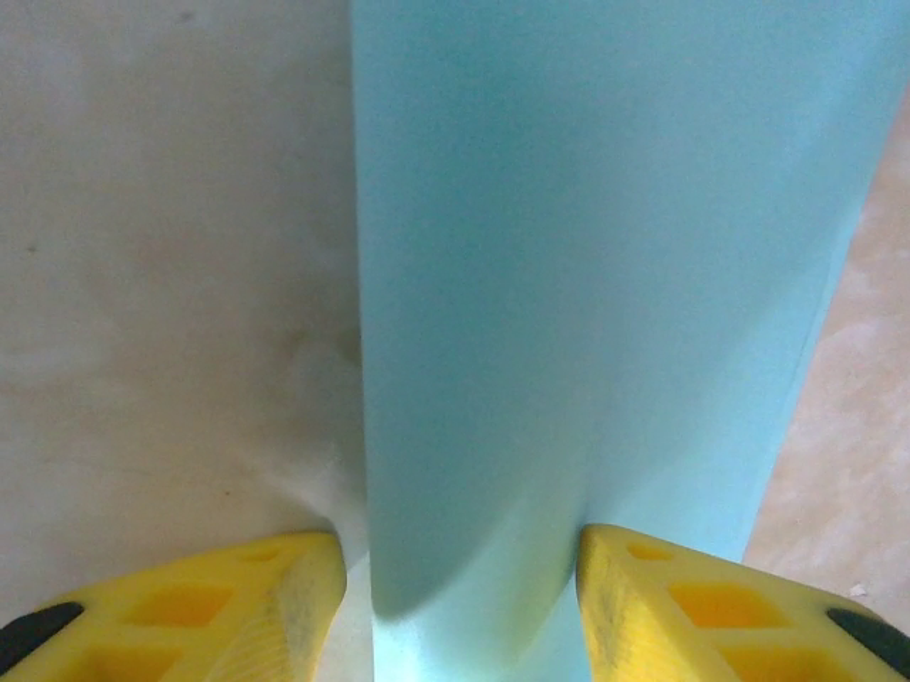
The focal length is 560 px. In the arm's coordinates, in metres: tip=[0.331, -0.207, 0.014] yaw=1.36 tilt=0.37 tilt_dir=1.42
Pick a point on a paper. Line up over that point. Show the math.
Paper: at (569, 284)
Spot straight below the gripper: (450, 549)
Error right in the image ≈ 0.017 m
Error up in the image ≈ 0.046 m
Image right, in the arm's axes = (cos(yaw), sin(yaw)) = (cos(1.36), sin(1.36)) = (0.209, 0.978)
Image up, in the arm's axes = (-sin(yaw), cos(yaw)) = (-0.978, 0.209)
Move = error right · image right + error up · image up = 0.017 · (0.209, 0.978) + 0.046 · (-0.978, 0.209) = (-0.041, 0.026) m
Goal = tip + move = (0.331, -0.207) + (-0.041, 0.026) = (0.290, -0.181) m
Distance to move = √((-0.041)² + 0.026²) = 0.049 m
Already lined up (within 0.02 m)? 0.049 ≥ 0.02, so no
